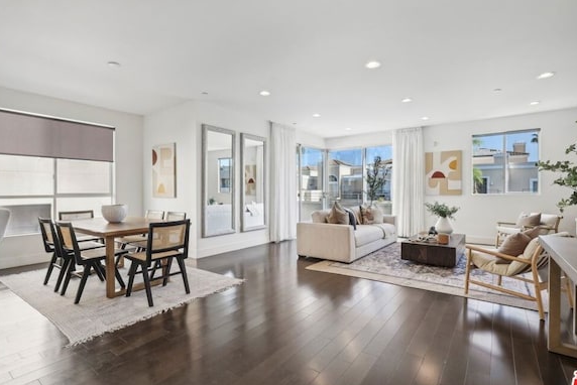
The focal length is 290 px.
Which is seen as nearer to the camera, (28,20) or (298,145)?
(28,20)

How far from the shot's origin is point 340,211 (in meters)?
5.02

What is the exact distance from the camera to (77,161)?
5.37 metres

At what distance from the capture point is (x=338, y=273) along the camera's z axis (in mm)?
4031

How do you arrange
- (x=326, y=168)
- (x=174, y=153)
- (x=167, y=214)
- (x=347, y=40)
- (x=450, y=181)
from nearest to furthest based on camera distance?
(x=347, y=40), (x=167, y=214), (x=174, y=153), (x=450, y=181), (x=326, y=168)

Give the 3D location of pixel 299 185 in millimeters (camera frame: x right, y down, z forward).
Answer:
(298, -181, 7825)

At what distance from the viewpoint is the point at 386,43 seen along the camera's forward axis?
297 centimetres

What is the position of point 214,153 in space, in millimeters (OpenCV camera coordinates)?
(-1357, -718, 5364)

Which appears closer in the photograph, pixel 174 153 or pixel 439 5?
pixel 439 5

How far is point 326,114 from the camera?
591 centimetres

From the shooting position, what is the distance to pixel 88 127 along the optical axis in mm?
5452

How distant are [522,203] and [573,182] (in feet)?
15.8

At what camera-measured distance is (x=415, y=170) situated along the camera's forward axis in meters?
6.94

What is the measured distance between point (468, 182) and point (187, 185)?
6.00 m

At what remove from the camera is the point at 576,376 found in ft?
4.88

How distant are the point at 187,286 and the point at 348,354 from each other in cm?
199

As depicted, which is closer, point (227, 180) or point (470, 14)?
point (470, 14)

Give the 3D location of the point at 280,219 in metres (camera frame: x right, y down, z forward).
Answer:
(-0.16, 0.61, 6.67)

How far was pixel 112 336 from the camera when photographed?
236 centimetres

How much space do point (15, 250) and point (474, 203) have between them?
856 cm

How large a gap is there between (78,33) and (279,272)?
11.6 ft

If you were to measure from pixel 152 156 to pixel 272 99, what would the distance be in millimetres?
2763

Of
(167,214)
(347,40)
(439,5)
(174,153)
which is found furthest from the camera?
(174,153)
